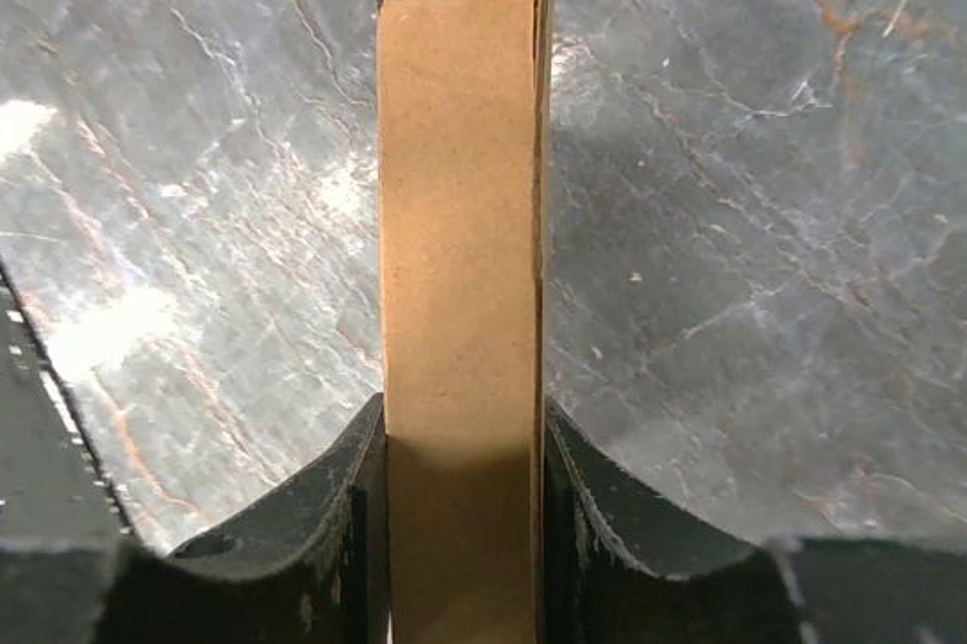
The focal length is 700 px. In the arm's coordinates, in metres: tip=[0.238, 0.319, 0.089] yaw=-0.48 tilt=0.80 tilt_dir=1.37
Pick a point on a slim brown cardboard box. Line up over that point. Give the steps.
Slim brown cardboard box: at (462, 40)
Where the gripper would land: (462, 411)
Error right in the image: about 0.011 m
Error up in the image: about 0.066 m
Image right, in the arm's axes = (cos(yaw), sin(yaw)) = (cos(-0.48), sin(-0.48)) = (0.887, -0.462)
Image up, in the arm's axes = (-sin(yaw), cos(yaw)) = (0.462, 0.887)
Move = error right * image right + error up * image up = 0.011 * (0.887, -0.462) + 0.066 * (0.462, 0.887) = (0.040, 0.053) m
New position = tip + move = (0.238, 0.319) + (0.040, 0.053) = (0.278, 0.372) m
Length of the move = sqrt(0.040^2 + 0.053^2) = 0.066 m
Already lined up (within 0.02 m)? 0.066 >= 0.02, so no
